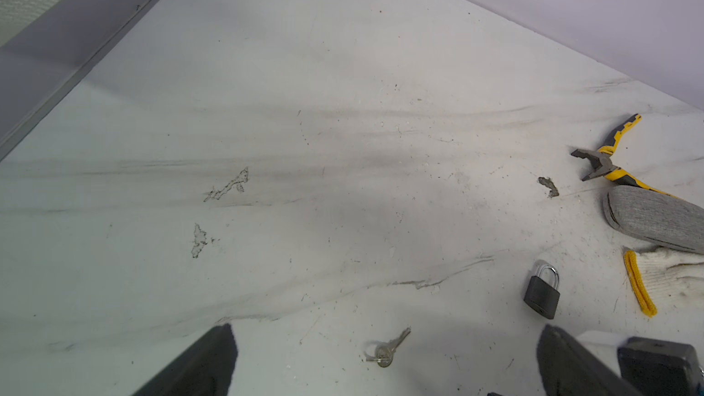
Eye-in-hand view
Seen from the wrist camera, the small key @ (x=384, y=352) is offset from the fingertips by 0.3cm to the left.
The approach-axis offset between the TCP and the locked dark padlock @ (x=542, y=295) is 17.0cm.
In end-effector coordinates, the vertical delta from the gripper's pointing axis to the small key @ (x=384, y=352) is 17.1cm down.
The lateral shift required before the jaws line up with the locked dark padlock @ (x=542, y=295) is 16.2cm to the right.
Only counting the approach direction, the small key @ (x=384, y=352) is forward of the fingertip plane by 11.7cm.
